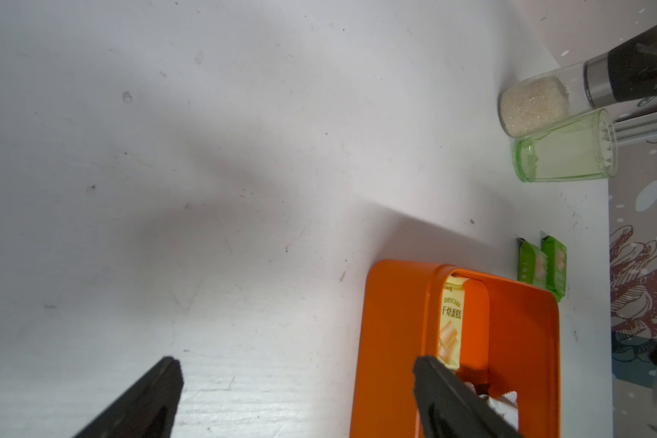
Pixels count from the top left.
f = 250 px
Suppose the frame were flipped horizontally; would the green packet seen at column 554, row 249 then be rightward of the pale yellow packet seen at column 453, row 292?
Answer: no
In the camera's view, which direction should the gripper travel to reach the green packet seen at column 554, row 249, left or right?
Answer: right
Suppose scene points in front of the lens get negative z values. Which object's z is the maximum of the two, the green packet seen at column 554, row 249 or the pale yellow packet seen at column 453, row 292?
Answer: the pale yellow packet
